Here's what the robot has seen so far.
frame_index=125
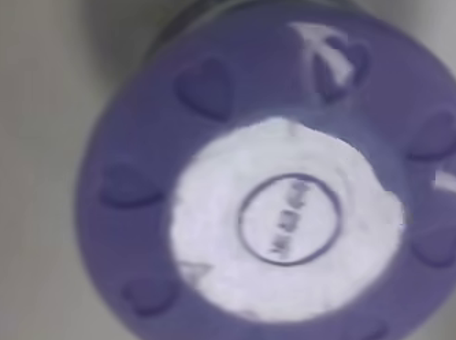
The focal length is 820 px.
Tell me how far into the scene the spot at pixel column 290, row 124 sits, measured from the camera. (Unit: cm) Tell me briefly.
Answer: Somewhere near 13.7 centimeters.
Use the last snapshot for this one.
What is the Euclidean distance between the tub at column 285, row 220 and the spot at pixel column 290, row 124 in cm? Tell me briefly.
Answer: Just about 1.8 centimeters.
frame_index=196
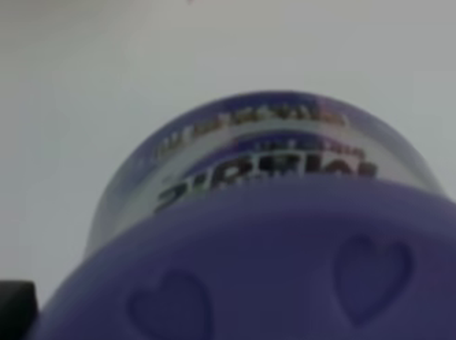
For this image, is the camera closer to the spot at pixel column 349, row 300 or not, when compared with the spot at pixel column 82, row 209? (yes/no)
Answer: Yes.
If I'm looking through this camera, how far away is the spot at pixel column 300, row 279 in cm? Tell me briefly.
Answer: Estimated at 8.9 centimeters.
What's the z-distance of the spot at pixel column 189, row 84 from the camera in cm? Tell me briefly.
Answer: Roughly 30.3 centimeters.
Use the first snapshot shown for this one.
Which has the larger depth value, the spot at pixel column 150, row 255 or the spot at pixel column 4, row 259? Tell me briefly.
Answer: The spot at pixel column 4, row 259, I'd say.
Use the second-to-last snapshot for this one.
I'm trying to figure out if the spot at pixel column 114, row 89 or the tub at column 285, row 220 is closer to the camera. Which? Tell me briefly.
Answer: Closer: the tub at column 285, row 220
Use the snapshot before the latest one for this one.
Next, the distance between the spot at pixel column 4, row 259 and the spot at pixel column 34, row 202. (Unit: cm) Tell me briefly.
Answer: ~1.7 centimeters
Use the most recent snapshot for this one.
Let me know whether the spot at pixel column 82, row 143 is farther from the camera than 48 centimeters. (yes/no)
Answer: No.
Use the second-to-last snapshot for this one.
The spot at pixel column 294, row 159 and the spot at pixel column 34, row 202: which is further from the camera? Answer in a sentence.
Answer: The spot at pixel column 34, row 202 is more distant.
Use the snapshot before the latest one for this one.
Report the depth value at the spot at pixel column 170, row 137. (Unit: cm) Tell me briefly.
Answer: 14.0 centimeters from the camera.
